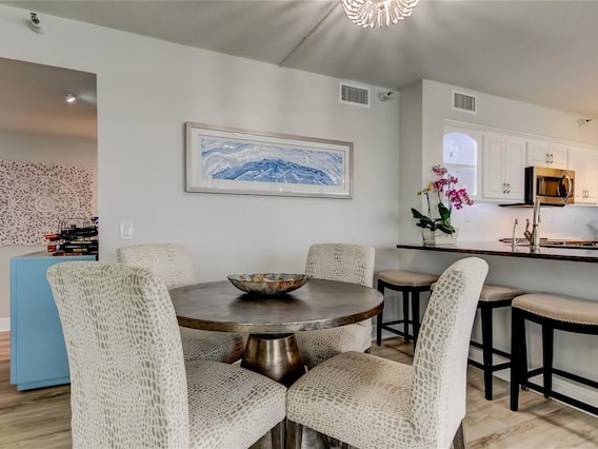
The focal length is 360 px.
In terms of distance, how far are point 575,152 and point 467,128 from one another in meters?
2.00

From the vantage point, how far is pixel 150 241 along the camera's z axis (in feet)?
8.74

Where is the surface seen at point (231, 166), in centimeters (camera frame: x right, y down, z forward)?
(-55, -48, 294)

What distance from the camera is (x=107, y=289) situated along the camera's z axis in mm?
941

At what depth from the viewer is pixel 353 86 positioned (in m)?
3.51

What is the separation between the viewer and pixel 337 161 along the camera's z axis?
3.42 metres

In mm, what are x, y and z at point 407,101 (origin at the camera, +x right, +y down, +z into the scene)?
(1101, -1242, 3690)

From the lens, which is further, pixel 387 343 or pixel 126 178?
pixel 387 343

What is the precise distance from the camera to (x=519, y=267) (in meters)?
2.63

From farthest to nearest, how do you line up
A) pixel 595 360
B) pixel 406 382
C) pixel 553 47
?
pixel 553 47 → pixel 595 360 → pixel 406 382

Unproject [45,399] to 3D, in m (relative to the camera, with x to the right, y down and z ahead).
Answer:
(-1.66, 1.15, 2.34)

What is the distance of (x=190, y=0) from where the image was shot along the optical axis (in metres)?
2.22

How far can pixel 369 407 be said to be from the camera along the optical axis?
1.23 meters

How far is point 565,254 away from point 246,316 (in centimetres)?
194

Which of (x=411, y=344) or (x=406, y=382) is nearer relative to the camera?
(x=406, y=382)

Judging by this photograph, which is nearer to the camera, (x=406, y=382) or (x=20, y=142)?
(x=406, y=382)

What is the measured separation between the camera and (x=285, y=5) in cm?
228

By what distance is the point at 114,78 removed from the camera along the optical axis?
256 centimetres

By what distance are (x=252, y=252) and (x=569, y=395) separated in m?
2.41

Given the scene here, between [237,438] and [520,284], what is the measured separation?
2.31 m

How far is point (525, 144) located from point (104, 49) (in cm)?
438

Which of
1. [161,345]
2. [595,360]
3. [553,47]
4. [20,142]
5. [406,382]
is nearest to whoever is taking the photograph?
[161,345]

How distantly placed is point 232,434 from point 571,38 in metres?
3.42
